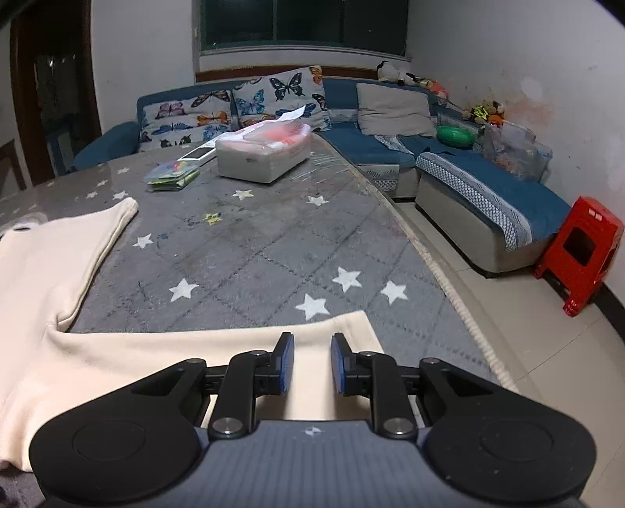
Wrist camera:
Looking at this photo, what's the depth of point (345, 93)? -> 179cm
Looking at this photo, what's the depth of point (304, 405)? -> 14cm
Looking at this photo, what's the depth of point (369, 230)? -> 27cm
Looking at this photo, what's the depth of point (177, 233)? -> 26cm
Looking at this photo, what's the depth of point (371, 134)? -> 179cm
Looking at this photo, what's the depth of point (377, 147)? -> 156cm
